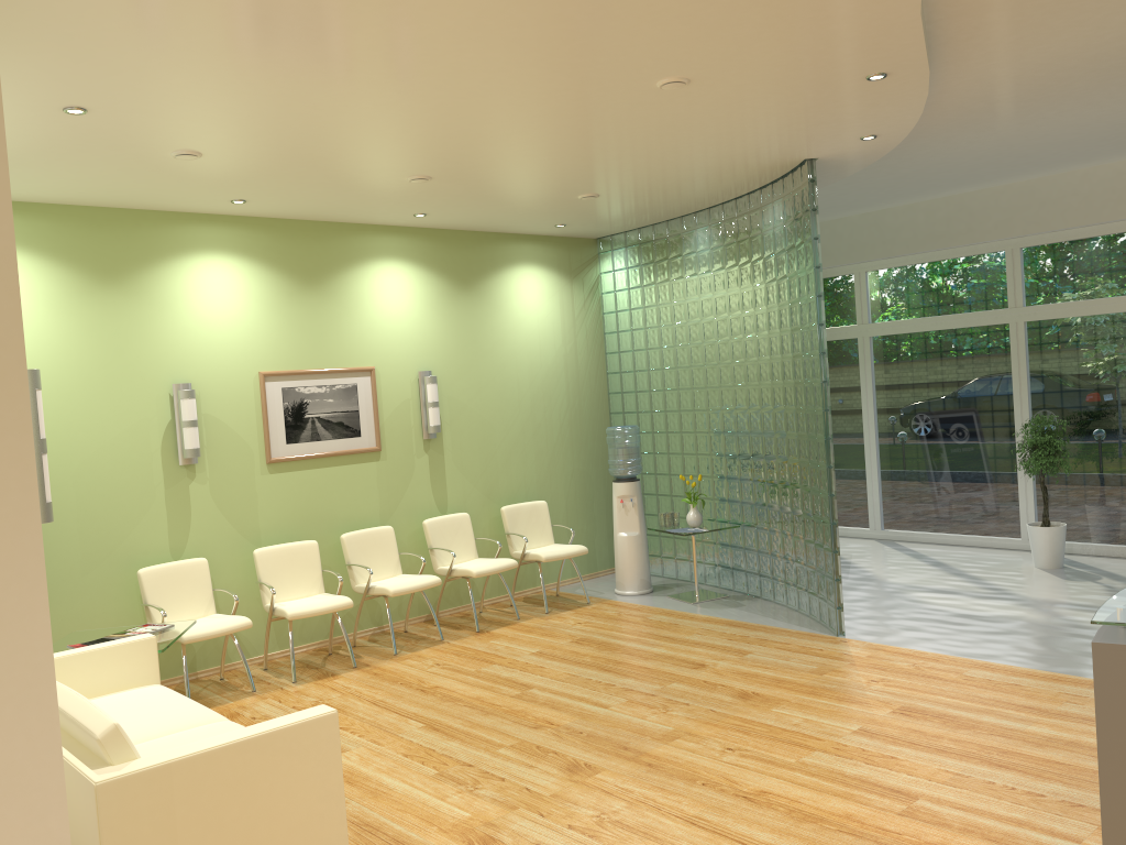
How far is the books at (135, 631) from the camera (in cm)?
583.6
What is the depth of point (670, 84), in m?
4.794
